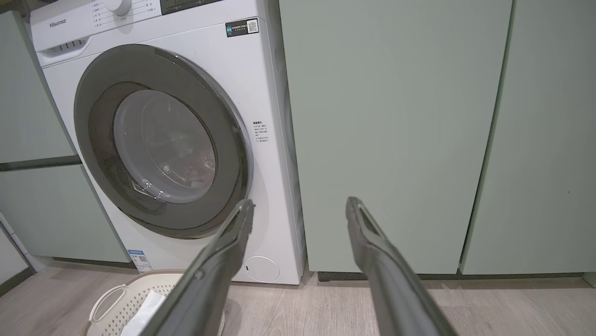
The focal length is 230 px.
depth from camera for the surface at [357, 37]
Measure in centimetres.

In this image, the depth of the surface at [357, 37] is roughly 43.8 centimetres.

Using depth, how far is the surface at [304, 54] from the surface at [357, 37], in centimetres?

The real-world distance between the surface at [304, 54] and the surface at [357, 37] is approximately 10.8 centimetres.

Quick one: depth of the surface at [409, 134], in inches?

The camera sees the surface at [409, 134] at a depth of 19.5 inches.

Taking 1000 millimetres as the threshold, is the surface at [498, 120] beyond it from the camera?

No

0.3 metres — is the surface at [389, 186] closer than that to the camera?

No

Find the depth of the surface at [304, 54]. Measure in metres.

The surface at [304, 54] appears at a camera distance of 0.461 metres.

